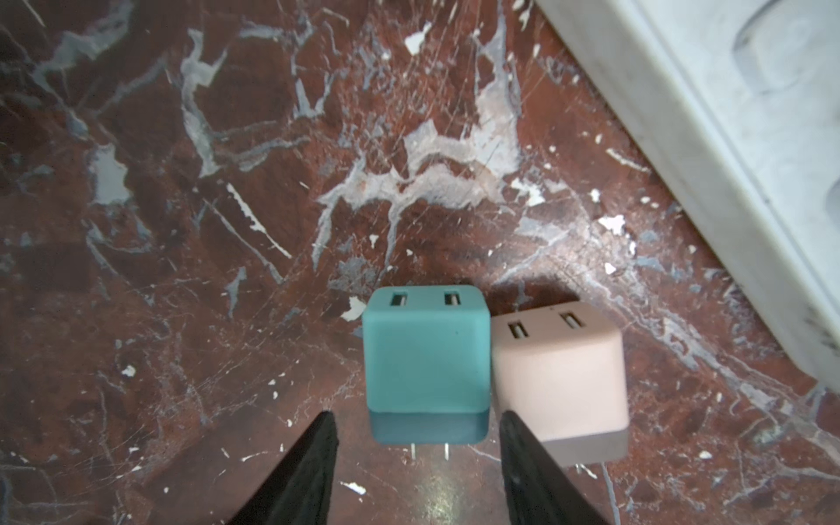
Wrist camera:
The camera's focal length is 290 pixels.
Which way should the wrist shift in the image, right or left, to go from hovering above the pink plug at column 558, row 372 to hovering above the teal plug at column 425, row 364?
1) right 2) left
2
Suppose this photo were printed on window glass so it reads correctly from indoors. Seen from outdoors, is the pink plug at column 558, row 372 to the left or right of the teal plug at column 425, row 364?
1) left 2) right
1
